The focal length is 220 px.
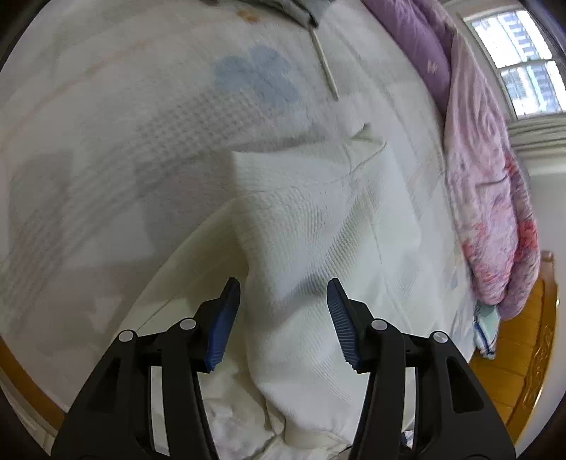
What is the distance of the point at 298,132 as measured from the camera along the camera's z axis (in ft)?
0.62

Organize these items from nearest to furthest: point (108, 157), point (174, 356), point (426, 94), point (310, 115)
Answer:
point (174, 356) < point (108, 157) < point (310, 115) < point (426, 94)

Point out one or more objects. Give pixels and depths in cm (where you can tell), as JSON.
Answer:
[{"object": "white textured knit garment", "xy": [311, 226], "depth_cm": 13.1}, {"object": "window", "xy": [517, 57]}]

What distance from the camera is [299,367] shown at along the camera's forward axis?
13.8cm

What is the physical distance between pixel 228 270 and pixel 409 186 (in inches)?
10.72

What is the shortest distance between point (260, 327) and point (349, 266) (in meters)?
0.08

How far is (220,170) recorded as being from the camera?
0.521 ft

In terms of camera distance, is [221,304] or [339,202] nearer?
[221,304]

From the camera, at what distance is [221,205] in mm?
160

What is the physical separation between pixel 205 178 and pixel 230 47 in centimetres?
14.2

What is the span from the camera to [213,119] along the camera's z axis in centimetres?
15.5

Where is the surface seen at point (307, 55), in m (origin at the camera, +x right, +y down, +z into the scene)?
(0.029, -0.203, 0.196)

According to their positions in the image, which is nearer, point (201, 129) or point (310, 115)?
point (201, 129)

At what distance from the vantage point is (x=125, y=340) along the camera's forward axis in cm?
6.2

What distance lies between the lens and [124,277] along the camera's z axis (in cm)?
12.4

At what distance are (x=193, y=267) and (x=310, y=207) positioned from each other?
0.09 m

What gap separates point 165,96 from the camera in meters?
0.14

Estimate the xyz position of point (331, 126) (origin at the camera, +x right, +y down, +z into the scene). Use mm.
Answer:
(51, -107, 207)
